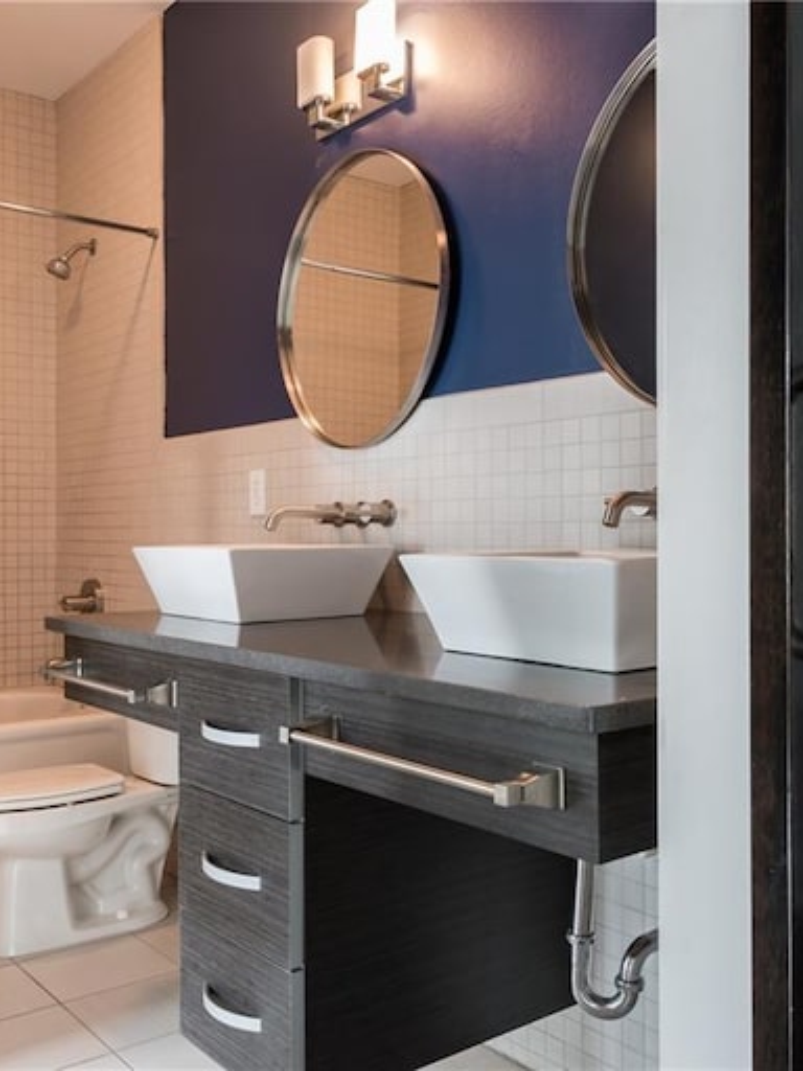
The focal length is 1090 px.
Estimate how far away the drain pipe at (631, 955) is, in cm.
164.6
